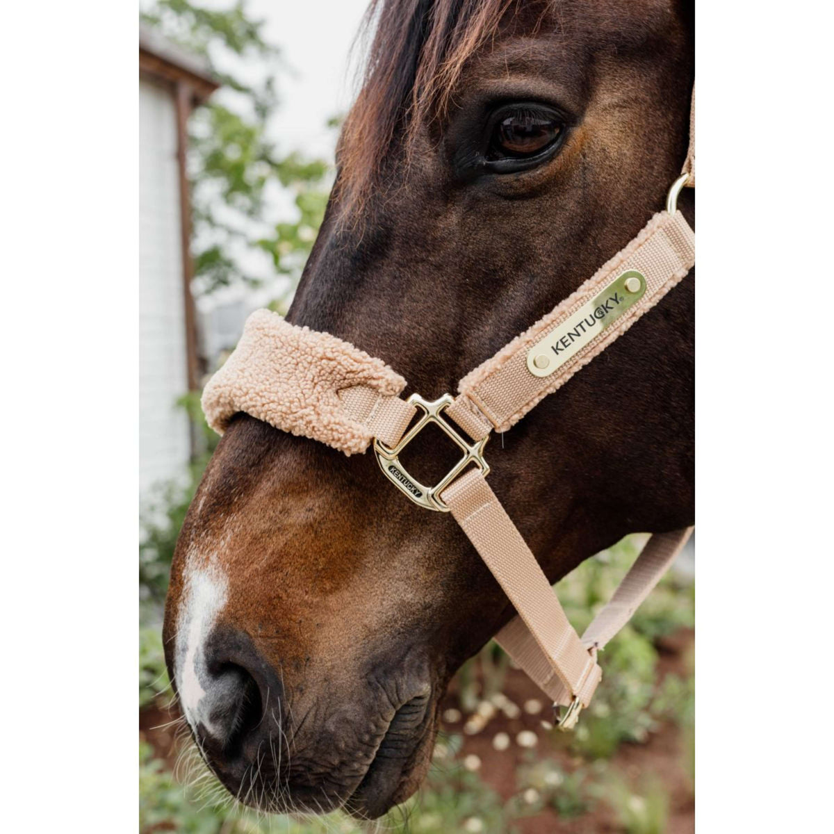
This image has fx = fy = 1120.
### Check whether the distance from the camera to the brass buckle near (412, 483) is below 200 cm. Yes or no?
Yes.

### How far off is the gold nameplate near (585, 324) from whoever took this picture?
About 67.0 cm.

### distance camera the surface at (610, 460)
About 71.3 cm.

